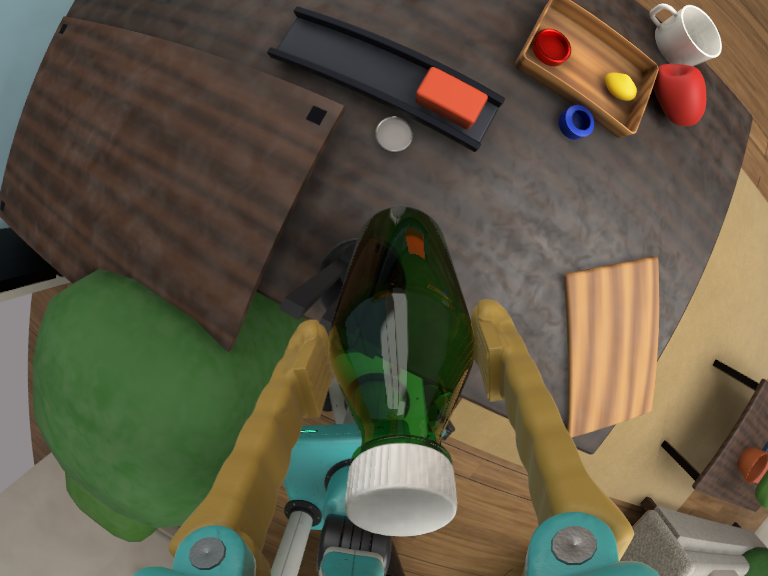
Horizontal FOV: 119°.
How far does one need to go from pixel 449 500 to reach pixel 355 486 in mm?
27

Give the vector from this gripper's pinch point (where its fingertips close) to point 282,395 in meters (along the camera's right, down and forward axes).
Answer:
(-0.045, 0.012, -0.048)

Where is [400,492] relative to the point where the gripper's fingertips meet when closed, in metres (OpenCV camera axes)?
(-0.004, 0.029, -0.084)

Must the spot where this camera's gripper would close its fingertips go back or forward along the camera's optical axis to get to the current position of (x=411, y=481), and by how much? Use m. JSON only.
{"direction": "back", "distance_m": 0.084}

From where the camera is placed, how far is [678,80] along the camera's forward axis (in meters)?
0.401

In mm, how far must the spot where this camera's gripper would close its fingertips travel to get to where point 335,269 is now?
254

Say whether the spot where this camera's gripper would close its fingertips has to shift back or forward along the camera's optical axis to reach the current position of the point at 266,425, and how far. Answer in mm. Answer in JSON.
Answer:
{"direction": "back", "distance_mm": 64}

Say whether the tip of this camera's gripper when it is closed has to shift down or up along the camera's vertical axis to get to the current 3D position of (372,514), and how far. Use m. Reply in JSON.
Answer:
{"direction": "down", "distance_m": 0.042}

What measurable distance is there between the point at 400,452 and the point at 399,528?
29mm

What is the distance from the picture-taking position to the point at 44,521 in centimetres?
124.5

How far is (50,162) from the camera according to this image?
51.6cm

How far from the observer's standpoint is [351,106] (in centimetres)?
52.4

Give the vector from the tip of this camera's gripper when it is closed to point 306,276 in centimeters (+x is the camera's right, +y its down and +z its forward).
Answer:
(-13.1, -4.5, 40.4)

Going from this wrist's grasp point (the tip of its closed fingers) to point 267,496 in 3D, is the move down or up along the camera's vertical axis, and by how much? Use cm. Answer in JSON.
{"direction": "down", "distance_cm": 3.6}

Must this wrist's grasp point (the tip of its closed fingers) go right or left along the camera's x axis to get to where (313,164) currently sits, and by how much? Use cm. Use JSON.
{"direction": "left", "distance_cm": 11.0}

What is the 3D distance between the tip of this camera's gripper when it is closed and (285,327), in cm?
70.9

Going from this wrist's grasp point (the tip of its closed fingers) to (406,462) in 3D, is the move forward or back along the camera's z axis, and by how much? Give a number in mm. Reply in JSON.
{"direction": "back", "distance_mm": 78}

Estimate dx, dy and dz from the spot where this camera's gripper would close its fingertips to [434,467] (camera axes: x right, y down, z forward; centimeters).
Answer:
(0.6, 2.5, -7.7)

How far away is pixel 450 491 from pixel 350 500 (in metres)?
0.029

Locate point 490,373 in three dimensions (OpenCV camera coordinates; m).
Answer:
(0.041, 0.033, 0.136)
